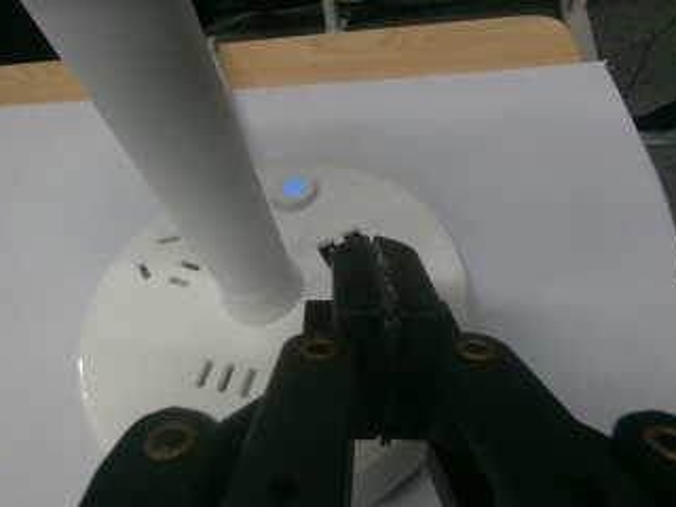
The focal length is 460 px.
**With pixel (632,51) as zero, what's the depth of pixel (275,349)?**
Approximately -44.9in.

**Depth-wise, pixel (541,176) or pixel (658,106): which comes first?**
Pixel (541,176).

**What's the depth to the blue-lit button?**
Approximately 6.3in.

